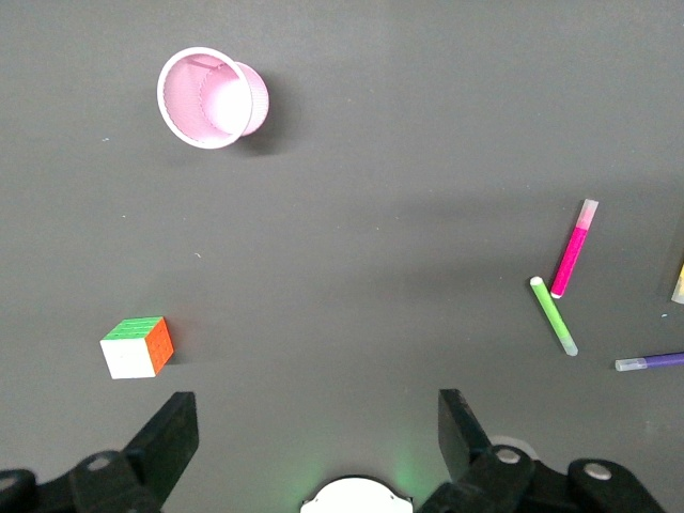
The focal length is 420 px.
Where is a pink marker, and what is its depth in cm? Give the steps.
Position in the image: (590, 205)
Edges: (554, 298), (592, 200)
Span in pixels = √((592 − 554)² + (298 − 200)²) = 105 px
Real span ≈ 13.1 cm
Depth = focal length × real span ÷ span in pixels = 420 × 13.1 ÷ 105 = 52.4 cm
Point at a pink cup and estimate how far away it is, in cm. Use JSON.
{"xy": [212, 96], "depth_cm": 47.6}
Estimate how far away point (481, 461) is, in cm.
10.4
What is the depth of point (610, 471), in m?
0.094
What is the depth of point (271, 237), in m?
0.539
